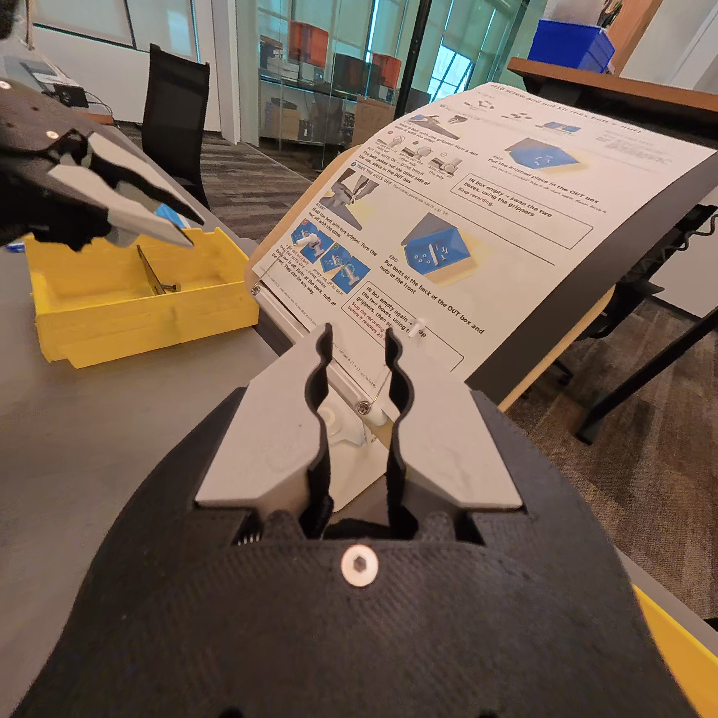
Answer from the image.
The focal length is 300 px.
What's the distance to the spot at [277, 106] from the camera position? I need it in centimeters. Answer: Estimated at 436.4 cm.
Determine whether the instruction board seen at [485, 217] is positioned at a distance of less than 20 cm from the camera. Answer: no
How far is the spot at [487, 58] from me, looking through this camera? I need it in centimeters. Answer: Estimated at 429.8 cm.
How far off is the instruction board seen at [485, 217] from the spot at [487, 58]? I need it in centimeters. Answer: They're about 603.4 cm apart.
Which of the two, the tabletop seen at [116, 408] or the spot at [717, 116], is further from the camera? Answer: The spot at [717, 116] is further.
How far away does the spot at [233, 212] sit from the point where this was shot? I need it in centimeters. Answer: About 262.9 cm.
